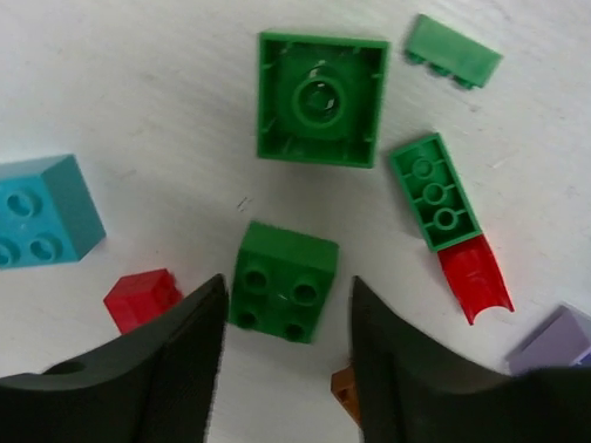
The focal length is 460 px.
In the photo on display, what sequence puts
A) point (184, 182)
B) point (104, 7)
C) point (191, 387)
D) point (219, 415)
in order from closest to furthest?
point (191, 387), point (104, 7), point (184, 182), point (219, 415)

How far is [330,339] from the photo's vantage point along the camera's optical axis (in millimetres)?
178

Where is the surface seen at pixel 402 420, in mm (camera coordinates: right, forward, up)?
(16, 66, -29)

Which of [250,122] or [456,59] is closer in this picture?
[456,59]

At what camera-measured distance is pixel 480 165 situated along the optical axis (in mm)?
141

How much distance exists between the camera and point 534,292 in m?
0.159

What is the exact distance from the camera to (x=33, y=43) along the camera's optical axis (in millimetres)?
141

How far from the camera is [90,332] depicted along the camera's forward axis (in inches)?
7.52

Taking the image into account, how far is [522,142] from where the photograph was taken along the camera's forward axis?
0.137 meters

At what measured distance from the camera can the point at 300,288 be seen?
5.74 inches

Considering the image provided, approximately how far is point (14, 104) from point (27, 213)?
37 mm

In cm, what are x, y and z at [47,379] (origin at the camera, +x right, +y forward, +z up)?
(-3.7, 6.8, -2.4)

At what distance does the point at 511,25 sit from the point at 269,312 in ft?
0.362

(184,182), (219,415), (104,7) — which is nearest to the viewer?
(104,7)

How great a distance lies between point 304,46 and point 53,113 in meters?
0.089

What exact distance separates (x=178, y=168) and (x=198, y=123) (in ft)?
0.056

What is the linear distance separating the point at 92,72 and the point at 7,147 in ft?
0.142

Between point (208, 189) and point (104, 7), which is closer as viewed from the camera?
point (104, 7)

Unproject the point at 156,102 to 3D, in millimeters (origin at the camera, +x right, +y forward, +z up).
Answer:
(-43, 144, 37)

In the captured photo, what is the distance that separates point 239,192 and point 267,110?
0.136ft

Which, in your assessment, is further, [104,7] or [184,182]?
[184,182]

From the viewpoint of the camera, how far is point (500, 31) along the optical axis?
0.125 m

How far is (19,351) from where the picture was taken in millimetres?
201
